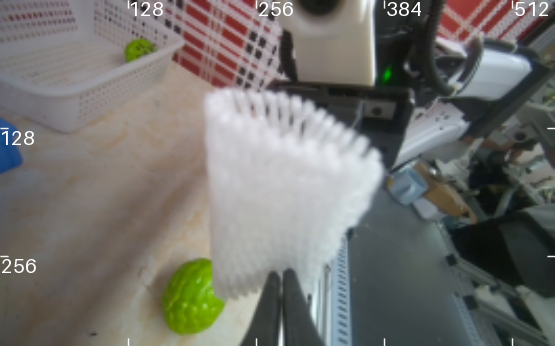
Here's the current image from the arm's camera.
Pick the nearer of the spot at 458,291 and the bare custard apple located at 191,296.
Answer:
It looks like the bare custard apple located at 191,296 is nearer.
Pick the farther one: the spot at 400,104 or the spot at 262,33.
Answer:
It would be the spot at 262,33.
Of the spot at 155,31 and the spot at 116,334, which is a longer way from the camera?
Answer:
The spot at 155,31 is the more distant one.
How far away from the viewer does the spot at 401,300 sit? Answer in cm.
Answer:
That's 42.0cm.
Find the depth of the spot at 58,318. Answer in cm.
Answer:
About 20.3cm from the camera.
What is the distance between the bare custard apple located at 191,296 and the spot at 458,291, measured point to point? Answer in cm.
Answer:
Around 68.3cm, point to point.
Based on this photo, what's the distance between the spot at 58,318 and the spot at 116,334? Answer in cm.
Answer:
I get 5.8cm.
